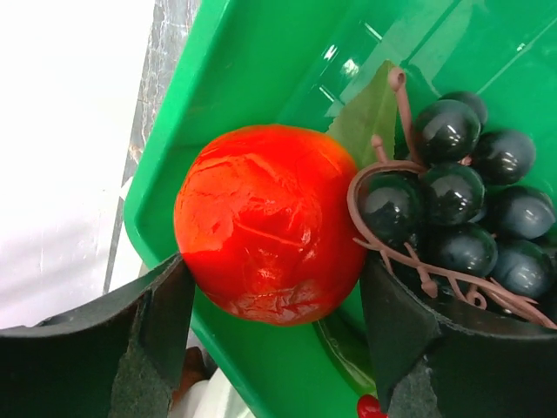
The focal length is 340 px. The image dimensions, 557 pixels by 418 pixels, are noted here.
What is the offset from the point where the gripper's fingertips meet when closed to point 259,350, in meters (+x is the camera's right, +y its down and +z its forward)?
(-0.009, 0.047, 0.011)

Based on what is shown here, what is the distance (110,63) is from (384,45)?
7.21 inches

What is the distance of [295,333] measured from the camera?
0.17 metres

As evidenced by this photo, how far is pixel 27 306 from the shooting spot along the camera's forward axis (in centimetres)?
32.4

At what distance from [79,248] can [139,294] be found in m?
0.28

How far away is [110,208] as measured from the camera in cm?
30.5

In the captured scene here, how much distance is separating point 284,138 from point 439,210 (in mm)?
55

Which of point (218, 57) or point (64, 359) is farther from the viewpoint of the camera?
point (218, 57)

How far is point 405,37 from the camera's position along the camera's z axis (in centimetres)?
12.7

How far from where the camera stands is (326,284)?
11.4 centimetres

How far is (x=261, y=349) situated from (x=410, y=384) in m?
0.09

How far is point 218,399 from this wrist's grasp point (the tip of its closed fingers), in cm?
10.5

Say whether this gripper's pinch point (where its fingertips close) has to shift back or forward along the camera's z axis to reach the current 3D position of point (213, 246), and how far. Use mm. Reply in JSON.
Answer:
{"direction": "back", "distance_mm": 38}

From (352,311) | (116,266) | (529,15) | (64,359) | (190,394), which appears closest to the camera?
(64,359)

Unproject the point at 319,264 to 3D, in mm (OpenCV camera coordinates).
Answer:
(12, 17, 109)

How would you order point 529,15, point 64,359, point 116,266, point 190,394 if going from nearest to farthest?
point 64,359 < point 529,15 < point 190,394 < point 116,266

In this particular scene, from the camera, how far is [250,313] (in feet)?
0.39

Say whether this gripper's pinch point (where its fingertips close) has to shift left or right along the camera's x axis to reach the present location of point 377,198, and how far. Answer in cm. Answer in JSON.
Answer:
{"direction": "right", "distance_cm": 3.0}

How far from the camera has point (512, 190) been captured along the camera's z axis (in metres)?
0.11

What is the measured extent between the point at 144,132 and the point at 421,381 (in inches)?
9.05

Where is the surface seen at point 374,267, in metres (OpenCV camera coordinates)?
(0.033, 0.021, 0.124)

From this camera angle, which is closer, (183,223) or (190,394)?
(183,223)

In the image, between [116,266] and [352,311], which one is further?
[116,266]

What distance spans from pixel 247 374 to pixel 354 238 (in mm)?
84

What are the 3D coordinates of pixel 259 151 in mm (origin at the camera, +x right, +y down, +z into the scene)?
(-8, -19, 110)

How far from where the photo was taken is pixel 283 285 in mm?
110

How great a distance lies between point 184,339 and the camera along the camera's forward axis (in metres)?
0.13
